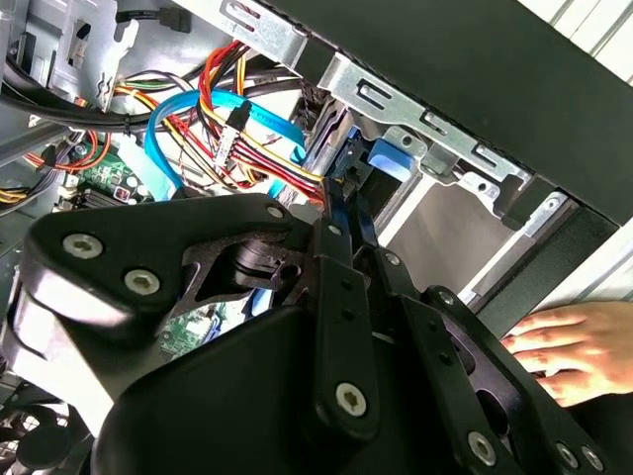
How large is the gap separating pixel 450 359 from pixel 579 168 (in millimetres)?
91

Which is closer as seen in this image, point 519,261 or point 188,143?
point 519,261

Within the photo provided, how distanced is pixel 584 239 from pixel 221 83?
190 millimetres

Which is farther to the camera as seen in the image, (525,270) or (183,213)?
(525,270)

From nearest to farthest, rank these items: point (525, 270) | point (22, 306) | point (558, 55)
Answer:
1. point (22, 306)
2. point (558, 55)
3. point (525, 270)

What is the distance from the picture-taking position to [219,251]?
96 mm

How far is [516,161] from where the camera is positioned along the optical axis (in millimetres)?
134

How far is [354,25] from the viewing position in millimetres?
113

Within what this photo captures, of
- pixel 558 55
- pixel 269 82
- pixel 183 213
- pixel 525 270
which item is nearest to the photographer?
pixel 183 213

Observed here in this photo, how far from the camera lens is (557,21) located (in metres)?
0.266

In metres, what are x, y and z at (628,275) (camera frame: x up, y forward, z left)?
(-0.038, 0.365, -0.296)

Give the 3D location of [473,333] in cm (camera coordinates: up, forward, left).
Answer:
(-2.7, 10.8, -4.4)

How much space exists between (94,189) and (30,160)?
0.163 ft

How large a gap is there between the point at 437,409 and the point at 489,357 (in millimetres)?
39

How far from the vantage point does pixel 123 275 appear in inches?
2.74

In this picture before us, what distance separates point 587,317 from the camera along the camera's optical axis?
37.2cm

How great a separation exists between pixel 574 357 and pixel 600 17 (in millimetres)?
286

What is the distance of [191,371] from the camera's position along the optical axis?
6.4cm

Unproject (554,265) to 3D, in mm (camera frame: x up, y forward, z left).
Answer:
(-12, 151, -93)

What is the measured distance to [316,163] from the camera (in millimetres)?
173

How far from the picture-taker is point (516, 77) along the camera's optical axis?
0.389 ft

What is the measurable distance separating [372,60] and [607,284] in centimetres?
37.9
